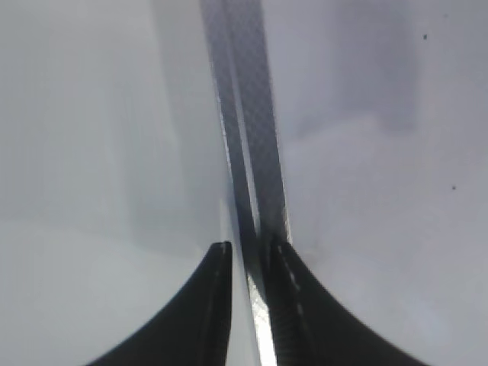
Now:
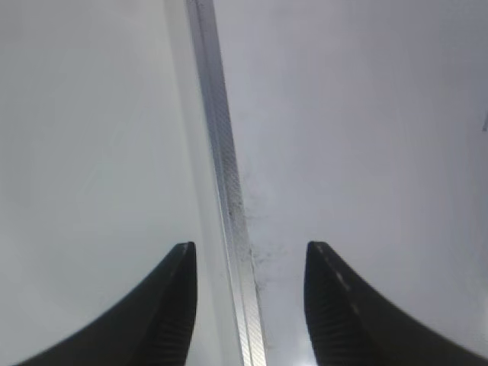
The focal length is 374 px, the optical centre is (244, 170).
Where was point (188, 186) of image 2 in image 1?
[196, 254]
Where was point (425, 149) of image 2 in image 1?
out of view
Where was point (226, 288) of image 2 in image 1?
out of view
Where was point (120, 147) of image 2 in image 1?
[54, 177]
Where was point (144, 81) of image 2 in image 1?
[98, 35]
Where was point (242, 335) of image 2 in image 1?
out of view
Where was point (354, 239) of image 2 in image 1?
out of view
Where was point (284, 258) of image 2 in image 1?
out of view
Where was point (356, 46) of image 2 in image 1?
out of view
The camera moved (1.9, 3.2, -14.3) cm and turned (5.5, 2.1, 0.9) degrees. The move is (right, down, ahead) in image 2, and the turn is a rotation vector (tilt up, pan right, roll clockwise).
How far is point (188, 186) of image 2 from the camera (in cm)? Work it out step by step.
In image 1: (196, 254)
Lens distortion: small
Without the rotation = (196, 254) rotated by (-5.5, -2.1, -0.9) degrees = (182, 294)
Disparity in y = 294 - 186 = 108 px
Pixels from centre = 294 - 170 = 124 px
Depth = (focal length * move down - pixels from centre * move ahead) / disparity = (374 * 3.2 - 124 * (-14.3)) / 108 = (1196.8 - (-1773.2)) / 108 = 2970 / 108 = 27.5 cm
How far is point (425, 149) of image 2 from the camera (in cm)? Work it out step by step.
In image 1: out of view, so can't triangulate
Depth ≈ 27.5 cm
